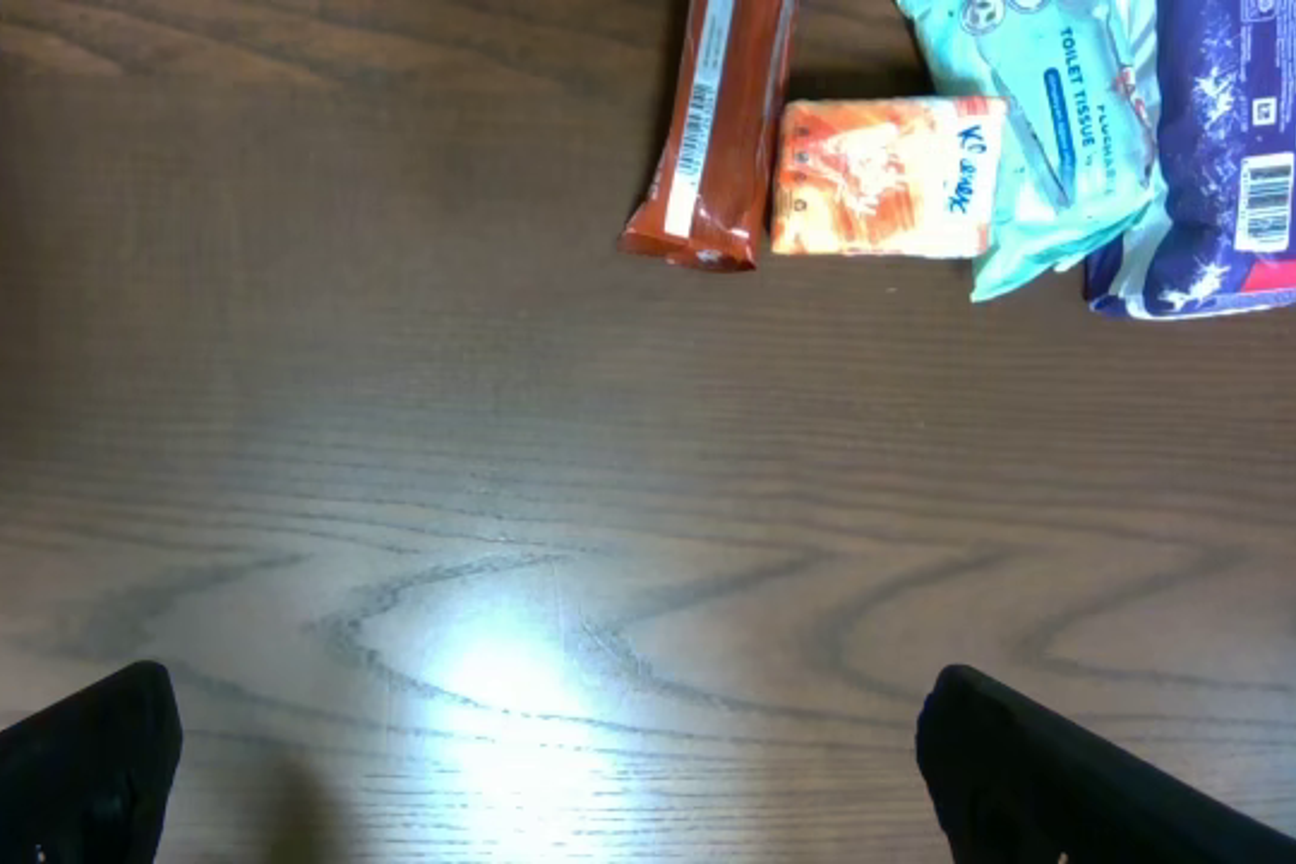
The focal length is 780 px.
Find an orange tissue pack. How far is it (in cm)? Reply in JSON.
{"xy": [889, 159], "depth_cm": 27.7}
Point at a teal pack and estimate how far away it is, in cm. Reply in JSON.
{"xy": [1038, 51], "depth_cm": 26.3}
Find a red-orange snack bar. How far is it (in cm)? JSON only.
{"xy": [697, 219], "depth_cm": 28.3}
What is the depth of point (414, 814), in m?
0.338
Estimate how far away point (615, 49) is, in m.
0.295
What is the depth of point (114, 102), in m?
0.284
